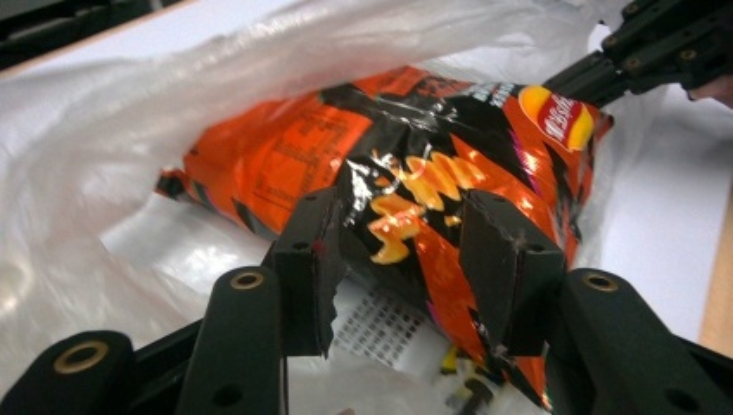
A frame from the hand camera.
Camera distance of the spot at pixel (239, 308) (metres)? 0.063m
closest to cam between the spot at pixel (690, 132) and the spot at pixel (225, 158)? the spot at pixel (225, 158)
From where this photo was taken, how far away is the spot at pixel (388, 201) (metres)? 0.154m
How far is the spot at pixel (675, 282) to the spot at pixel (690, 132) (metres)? 0.147m
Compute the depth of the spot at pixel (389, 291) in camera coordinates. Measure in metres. 0.163m
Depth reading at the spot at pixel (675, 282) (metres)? 0.201m
